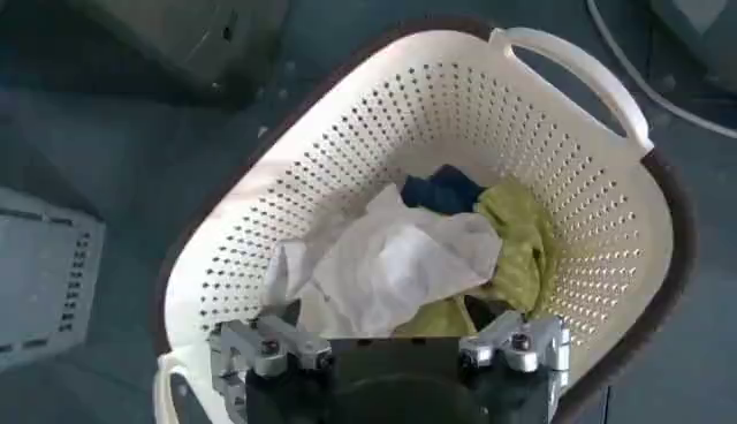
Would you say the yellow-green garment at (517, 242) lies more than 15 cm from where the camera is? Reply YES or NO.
YES
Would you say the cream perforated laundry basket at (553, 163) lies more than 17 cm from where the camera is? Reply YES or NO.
YES
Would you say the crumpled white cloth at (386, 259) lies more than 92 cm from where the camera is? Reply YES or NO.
NO
